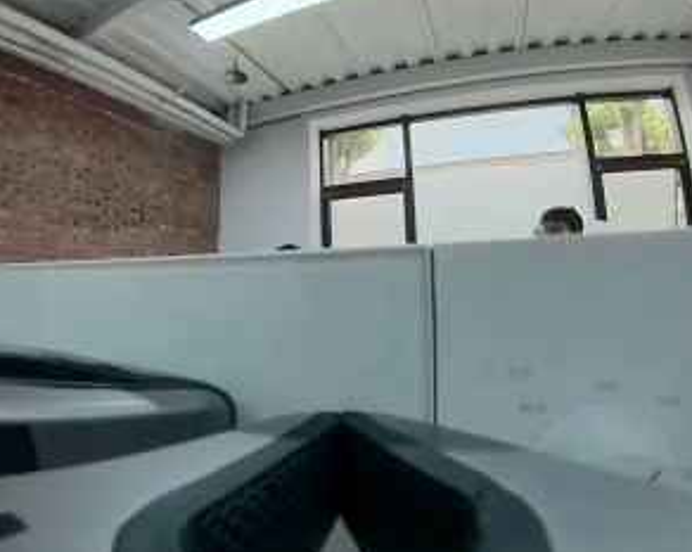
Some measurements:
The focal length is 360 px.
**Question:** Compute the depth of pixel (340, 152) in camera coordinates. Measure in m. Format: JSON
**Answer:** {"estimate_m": 3.367}

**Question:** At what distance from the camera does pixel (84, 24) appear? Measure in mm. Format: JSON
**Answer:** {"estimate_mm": 1829}

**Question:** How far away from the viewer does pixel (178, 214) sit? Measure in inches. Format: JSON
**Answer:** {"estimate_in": 124.9}

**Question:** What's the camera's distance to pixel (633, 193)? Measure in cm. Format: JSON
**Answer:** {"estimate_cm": 249.7}

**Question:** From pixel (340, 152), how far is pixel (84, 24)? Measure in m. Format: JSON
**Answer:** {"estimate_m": 2.441}

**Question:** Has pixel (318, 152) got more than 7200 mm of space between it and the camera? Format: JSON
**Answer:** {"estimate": false}

